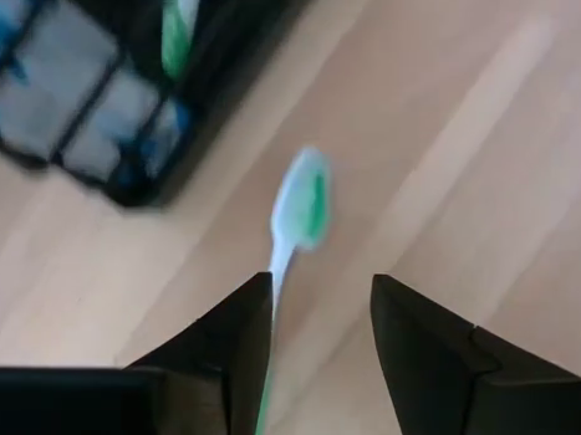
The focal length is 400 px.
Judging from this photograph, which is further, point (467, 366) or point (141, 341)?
point (141, 341)

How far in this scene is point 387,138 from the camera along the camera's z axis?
13.7 cm

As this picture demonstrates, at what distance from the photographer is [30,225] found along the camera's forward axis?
15.6cm

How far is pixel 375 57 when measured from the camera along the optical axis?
14.2 centimetres

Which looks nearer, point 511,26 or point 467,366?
point 467,366

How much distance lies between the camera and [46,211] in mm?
156

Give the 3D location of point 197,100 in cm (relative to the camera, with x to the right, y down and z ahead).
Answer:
(-3.2, -4.0, 13.7)

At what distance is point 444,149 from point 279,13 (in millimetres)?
77

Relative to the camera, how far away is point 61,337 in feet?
0.49

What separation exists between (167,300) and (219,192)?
0.142ft

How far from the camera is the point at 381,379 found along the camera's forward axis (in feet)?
0.42

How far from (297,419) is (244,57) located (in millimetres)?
128

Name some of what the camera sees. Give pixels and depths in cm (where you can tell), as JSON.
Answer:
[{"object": "white-and-green toothbrush", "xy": [301, 209], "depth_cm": 13.9}, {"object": "handle", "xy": [278, 275]}]

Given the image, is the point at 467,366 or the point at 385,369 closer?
the point at 467,366

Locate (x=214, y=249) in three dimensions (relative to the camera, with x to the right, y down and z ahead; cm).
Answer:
(-2.7, 1.1, 14.3)

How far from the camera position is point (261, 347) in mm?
84

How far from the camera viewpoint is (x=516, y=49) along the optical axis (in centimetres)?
13.4
